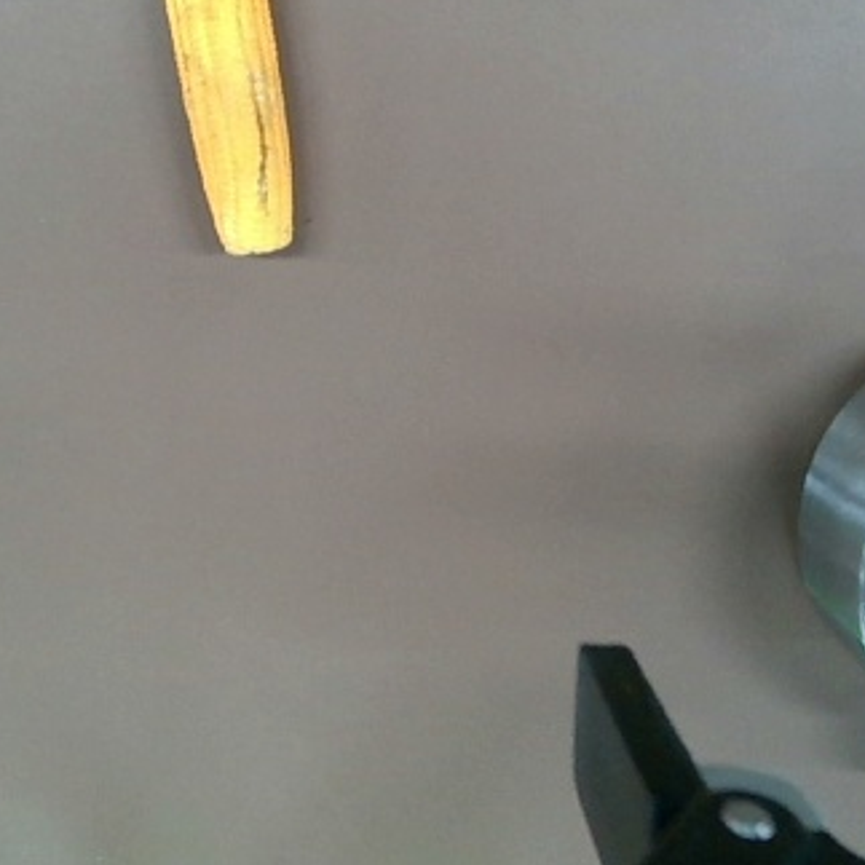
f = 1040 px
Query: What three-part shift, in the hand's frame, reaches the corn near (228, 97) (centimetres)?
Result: left 4.4, up 11.3, forward 35.2
